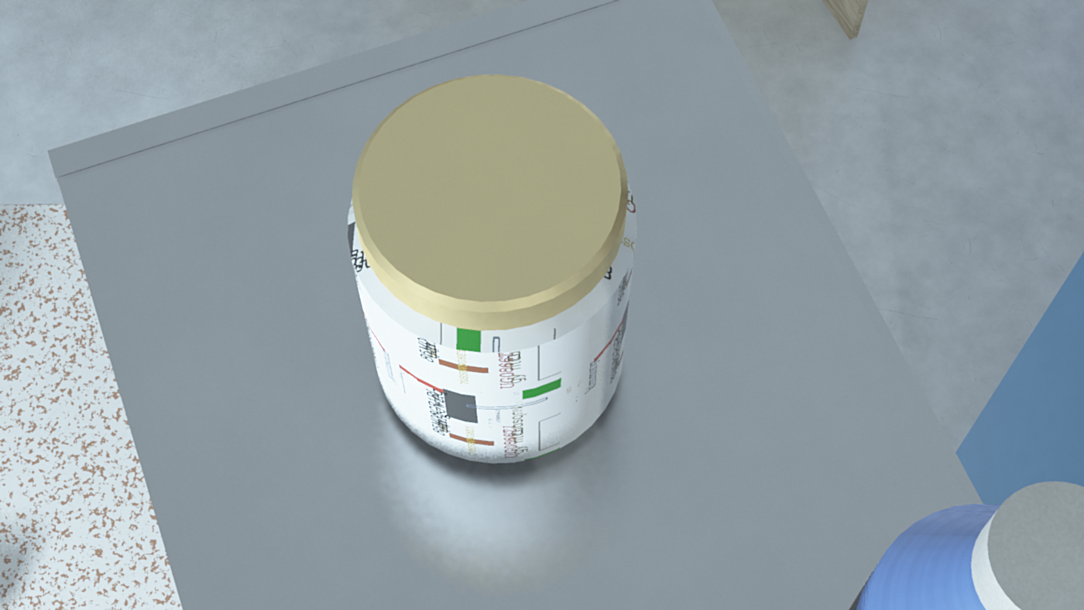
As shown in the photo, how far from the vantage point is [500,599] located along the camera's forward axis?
0.481 metres

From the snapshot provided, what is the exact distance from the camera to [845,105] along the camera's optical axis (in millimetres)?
2376

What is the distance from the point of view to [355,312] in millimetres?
525

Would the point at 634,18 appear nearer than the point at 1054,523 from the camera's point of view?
No

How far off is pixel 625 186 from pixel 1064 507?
0.506 ft

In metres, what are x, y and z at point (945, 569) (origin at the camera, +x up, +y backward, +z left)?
(-0.056, -0.334, -0.085)

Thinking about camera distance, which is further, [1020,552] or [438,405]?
[438,405]

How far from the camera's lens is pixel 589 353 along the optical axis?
44.7 cm

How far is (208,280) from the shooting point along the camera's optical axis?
53.0 centimetres

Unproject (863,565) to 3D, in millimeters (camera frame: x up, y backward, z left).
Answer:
(-80, -485, -99)

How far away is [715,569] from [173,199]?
223mm

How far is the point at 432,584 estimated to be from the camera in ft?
1.584

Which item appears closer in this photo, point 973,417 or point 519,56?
point 519,56

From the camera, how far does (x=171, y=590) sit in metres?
1.191

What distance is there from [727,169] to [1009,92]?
1.965 meters

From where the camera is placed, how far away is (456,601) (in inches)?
18.92

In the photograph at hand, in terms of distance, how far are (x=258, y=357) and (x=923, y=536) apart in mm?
245

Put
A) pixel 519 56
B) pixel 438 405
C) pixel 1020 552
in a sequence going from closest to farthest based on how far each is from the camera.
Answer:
1. pixel 1020 552
2. pixel 438 405
3. pixel 519 56

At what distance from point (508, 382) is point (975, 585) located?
159 mm

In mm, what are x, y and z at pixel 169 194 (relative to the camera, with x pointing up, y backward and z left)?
(38, -545, 128)

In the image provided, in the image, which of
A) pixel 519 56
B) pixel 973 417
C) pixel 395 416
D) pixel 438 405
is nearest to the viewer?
pixel 438 405

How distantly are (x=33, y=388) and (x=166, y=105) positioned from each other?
1.182m

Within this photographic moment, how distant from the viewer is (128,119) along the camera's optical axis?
2.367 metres
